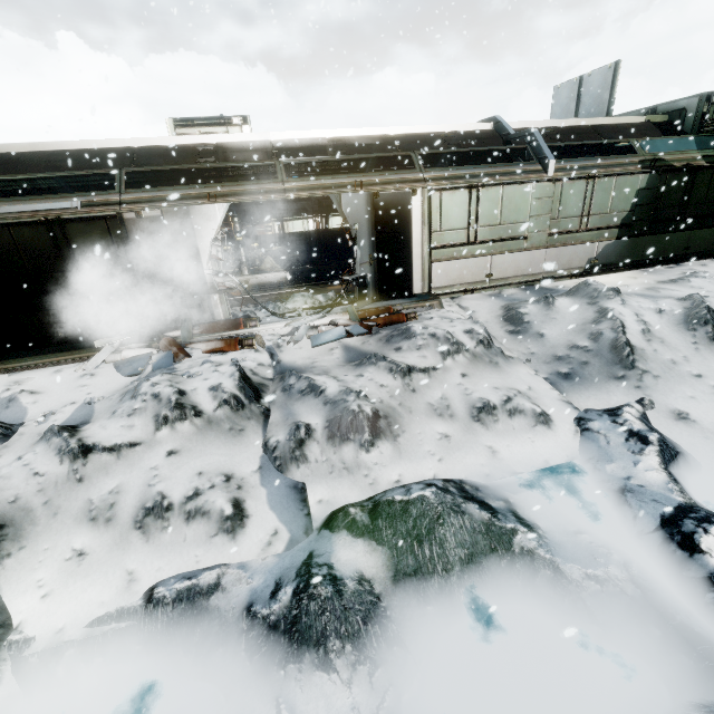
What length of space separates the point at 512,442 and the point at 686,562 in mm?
2238

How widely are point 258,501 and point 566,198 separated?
10.9 meters

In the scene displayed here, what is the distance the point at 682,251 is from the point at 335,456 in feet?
44.7

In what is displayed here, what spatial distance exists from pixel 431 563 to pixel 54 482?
15.6 feet

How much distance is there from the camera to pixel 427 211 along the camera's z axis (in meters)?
9.29

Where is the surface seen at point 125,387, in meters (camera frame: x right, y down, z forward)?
(-4.19, 0.56, 6.46)

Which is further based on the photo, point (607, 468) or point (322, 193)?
point (322, 193)

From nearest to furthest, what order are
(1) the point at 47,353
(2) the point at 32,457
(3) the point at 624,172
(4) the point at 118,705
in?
(4) the point at 118,705 < (2) the point at 32,457 < (1) the point at 47,353 < (3) the point at 624,172

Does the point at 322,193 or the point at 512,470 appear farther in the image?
the point at 322,193

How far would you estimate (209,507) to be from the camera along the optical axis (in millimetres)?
4402

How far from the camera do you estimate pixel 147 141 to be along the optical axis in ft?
31.8

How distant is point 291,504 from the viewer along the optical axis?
4.69 meters

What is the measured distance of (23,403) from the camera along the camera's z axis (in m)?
6.39

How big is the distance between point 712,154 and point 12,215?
62.3ft

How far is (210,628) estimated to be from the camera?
11.7 feet

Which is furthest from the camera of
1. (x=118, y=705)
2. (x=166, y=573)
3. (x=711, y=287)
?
(x=711, y=287)

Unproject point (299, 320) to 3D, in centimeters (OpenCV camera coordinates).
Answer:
(-135, -85, 836)

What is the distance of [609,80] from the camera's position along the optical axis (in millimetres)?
14953

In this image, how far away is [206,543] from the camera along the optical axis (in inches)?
165

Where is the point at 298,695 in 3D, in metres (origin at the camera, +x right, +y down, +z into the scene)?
(-0.50, 2.87, 3.03)

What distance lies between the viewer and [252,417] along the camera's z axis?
5.76m

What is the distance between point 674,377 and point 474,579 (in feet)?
18.3

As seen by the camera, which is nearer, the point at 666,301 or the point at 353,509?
the point at 353,509
